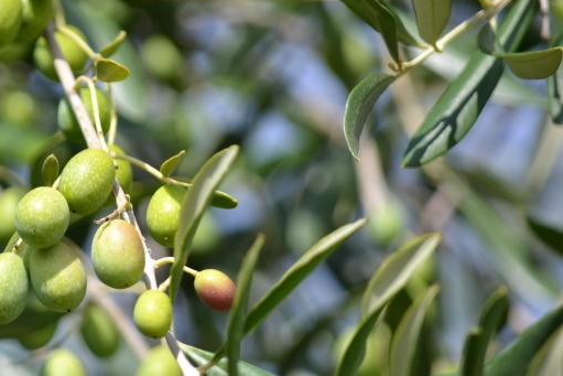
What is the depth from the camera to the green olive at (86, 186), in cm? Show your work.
Edges: (86, 148), (86, 215)
Real size parallel to the image plane ≈ 2.0 cm
Size in pixels = 215 − 148 = 67 px
Focal length ≈ 2910 px
Depth = focal length × real size / size in pixels = 2910 × 2.0 / 67 = 86.9 cm
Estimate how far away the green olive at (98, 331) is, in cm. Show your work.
Edges: (86, 306), (112, 355)
Real size parallel to the image plane ≈ 2.1 cm
Size in pixels = √((112 − 86)² + (355 − 306)²) = 55 px
Depth = focal length × real size / size in pixels = 2910 × 2.1 / 55 = 111.1 cm
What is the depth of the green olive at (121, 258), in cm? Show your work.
Edges: (117, 218), (117, 289)
Real size parallel to the image plane ≈ 2.2 cm
Size in pixels = 289 − 218 = 71 px
Depth = focal length × real size / size in pixels = 2910 × 2.2 / 71 = 90.2 cm
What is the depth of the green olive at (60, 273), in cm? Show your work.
Edges: (60, 242), (60, 312)
Real size parallel to the image plane ≈ 2.2 cm
Size in pixels = 312 − 242 = 70 px
Depth = focal length × real size / size in pixels = 2910 × 2.2 / 70 = 91.5 cm
